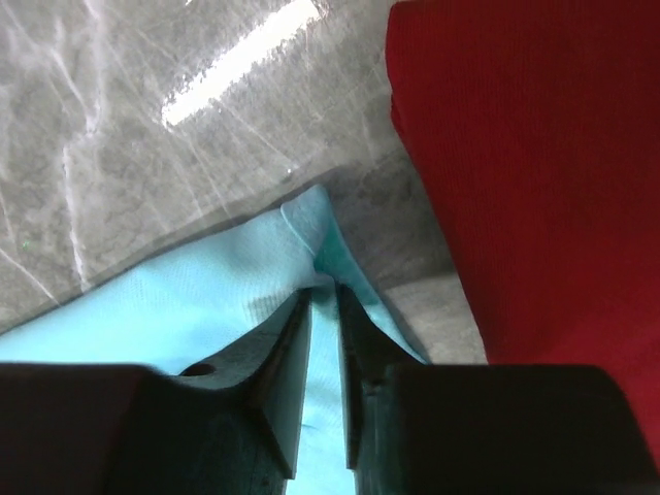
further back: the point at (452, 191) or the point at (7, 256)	point at (7, 256)
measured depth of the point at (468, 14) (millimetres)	71
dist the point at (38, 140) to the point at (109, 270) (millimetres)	60
